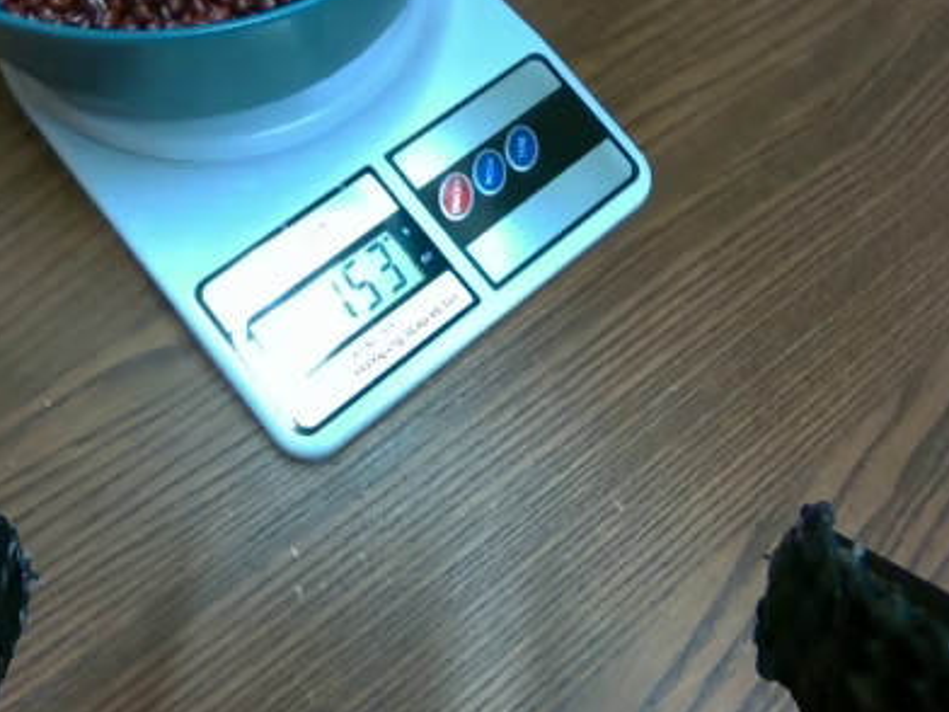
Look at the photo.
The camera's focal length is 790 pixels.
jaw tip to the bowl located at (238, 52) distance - 12.5cm
